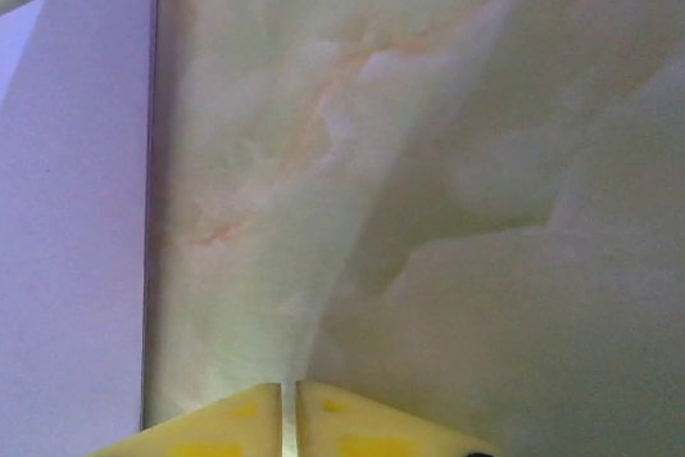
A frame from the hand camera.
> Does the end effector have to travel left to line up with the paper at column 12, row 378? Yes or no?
yes
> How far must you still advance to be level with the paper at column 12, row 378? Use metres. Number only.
0.012
